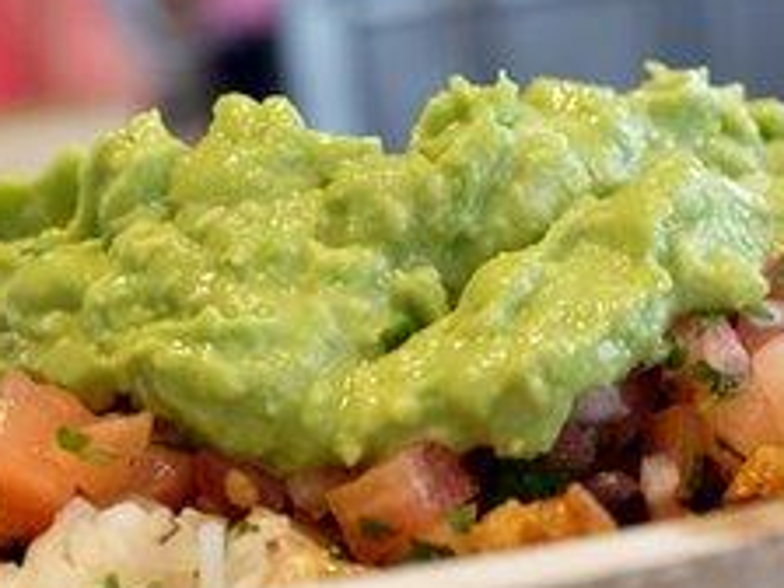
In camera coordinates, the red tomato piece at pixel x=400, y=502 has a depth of 34 cm.
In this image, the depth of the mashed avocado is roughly 36 cm.
